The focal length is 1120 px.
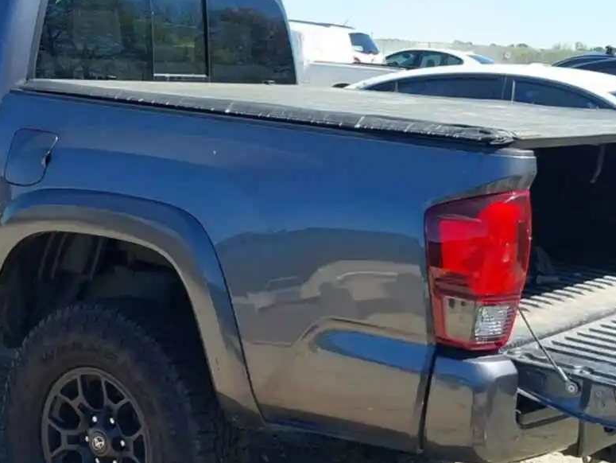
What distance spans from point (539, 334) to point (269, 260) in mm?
853

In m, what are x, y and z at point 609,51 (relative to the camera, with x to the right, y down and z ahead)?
(2.90, -1.74, 11.23)

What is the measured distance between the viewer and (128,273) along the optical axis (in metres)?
3.83

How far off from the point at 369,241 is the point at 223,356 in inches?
23.4

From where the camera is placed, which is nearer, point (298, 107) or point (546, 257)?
point (298, 107)

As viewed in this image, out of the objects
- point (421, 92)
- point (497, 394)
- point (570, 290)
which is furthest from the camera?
point (421, 92)

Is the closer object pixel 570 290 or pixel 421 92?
pixel 570 290

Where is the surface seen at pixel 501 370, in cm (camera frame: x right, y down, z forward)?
(49, 36, 294)

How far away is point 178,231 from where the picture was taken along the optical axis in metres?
3.28

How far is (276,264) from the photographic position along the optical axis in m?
3.12

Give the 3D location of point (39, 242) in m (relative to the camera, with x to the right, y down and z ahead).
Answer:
(-0.92, 0.04, 3.80)

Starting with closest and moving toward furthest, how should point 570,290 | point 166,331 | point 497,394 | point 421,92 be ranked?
point 497,394
point 166,331
point 570,290
point 421,92

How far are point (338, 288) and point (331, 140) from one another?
0.40 metres

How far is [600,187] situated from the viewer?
456 cm

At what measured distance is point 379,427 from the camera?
10.1 ft

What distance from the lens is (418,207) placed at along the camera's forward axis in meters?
2.91

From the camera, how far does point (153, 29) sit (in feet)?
14.8

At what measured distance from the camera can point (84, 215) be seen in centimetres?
349

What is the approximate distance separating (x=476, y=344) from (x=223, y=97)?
3.69 feet

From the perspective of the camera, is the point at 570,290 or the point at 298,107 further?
the point at 570,290

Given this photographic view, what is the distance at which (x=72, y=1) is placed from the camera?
4.11 metres

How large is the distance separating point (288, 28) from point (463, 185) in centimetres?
264

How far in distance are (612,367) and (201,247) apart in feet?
3.82
